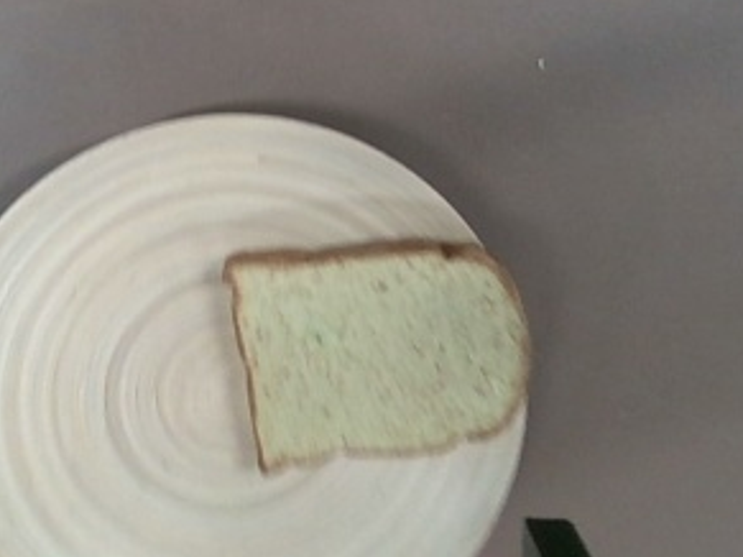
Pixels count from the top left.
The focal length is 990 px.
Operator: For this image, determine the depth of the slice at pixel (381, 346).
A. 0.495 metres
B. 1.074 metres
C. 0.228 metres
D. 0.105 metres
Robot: A. 0.495 metres
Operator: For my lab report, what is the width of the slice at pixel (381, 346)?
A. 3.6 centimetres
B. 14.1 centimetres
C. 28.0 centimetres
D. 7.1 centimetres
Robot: B. 14.1 centimetres
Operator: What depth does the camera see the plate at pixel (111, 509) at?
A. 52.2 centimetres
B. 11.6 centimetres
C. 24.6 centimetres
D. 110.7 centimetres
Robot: A. 52.2 centimetres
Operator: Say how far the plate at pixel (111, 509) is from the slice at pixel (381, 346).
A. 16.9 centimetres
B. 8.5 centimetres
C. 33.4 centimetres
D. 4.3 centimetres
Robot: A. 16.9 centimetres
